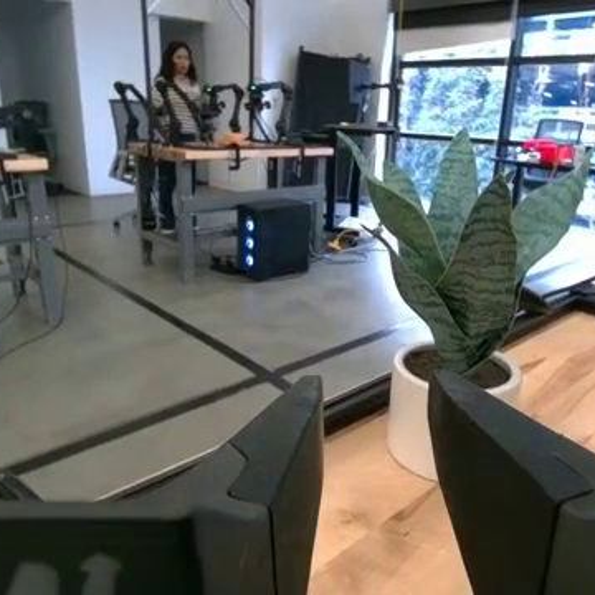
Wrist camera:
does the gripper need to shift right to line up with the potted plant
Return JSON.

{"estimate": true}

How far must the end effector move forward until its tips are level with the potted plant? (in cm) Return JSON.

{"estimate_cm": 21.3}

